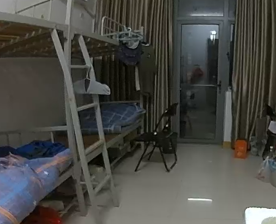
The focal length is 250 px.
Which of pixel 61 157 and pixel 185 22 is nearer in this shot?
pixel 61 157

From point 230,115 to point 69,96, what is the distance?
2.656 m

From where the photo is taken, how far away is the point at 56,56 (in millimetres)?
2951

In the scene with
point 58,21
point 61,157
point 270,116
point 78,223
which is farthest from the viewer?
point 58,21

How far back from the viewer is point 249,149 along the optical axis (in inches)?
126.25

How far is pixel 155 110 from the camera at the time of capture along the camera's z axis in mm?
3750

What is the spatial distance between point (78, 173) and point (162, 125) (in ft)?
5.645

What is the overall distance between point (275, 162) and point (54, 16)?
318.9cm

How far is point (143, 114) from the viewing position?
3.709 meters

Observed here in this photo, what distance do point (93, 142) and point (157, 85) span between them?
173.0 cm

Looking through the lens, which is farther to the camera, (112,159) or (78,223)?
(112,159)

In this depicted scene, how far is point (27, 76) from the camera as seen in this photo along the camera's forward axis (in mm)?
2636

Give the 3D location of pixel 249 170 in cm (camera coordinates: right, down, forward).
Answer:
(129.0, 66.0, 257.7)

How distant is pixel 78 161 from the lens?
1.840m

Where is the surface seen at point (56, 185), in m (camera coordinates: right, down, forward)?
(-0.566, 0.447, 1.549)

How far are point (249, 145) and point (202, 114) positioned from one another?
2.973 feet

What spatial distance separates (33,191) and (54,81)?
224.0 cm

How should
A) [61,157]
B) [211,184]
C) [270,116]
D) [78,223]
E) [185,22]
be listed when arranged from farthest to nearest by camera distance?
[185,22]
[270,116]
[211,184]
[78,223]
[61,157]

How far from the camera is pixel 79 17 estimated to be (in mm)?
3592

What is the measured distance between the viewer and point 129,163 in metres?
3.072

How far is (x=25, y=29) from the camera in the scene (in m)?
1.500

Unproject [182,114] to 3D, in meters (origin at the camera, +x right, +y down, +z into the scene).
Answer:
(0.696, 0.043, 3.870)

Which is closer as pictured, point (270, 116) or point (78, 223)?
point (78, 223)
